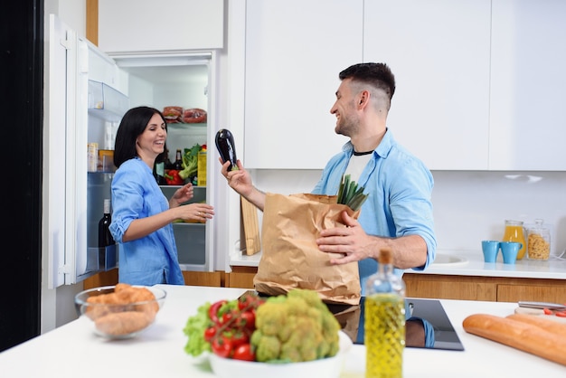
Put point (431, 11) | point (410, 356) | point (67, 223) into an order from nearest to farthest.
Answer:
point (410, 356), point (67, 223), point (431, 11)

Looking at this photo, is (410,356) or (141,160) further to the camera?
(141,160)

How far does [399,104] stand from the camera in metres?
2.58

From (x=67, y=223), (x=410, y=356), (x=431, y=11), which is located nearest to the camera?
(x=410, y=356)

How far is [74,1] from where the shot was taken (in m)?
2.57

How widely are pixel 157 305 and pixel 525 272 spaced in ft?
6.02

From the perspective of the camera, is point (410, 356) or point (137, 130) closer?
point (410, 356)

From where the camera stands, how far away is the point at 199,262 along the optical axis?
10.0 ft

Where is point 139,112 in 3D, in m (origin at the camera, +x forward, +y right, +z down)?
(2.39, -0.68, -0.36)

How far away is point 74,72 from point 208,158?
0.78 metres

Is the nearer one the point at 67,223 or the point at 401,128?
the point at 67,223

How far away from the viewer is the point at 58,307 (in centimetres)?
246

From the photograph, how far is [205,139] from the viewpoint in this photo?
293 centimetres

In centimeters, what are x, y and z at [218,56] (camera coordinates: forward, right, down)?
(267, -34, -70)

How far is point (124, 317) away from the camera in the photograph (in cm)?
100

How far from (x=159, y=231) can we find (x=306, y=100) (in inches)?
39.9

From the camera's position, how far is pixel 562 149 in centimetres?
249

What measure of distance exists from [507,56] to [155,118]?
69.1 inches

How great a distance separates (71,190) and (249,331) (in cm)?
160

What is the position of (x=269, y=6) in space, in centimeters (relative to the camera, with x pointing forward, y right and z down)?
(265, -7, -95)

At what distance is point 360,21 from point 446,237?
51.0 inches

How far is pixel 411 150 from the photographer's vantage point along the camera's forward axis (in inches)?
102

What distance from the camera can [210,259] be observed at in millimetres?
2662
